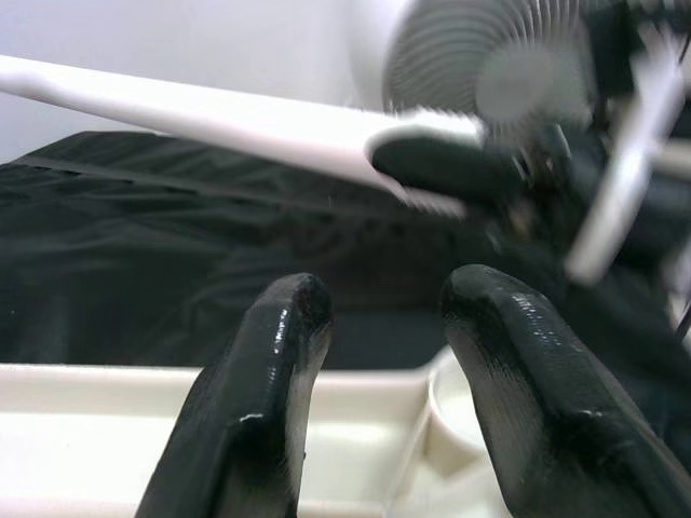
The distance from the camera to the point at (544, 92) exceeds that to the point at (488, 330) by 14 inches.
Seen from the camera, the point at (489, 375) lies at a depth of 3 inches.
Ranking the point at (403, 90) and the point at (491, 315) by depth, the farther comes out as the point at (403, 90).
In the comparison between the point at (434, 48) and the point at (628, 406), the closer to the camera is the point at (628, 406).
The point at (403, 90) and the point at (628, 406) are 16 inches apart.
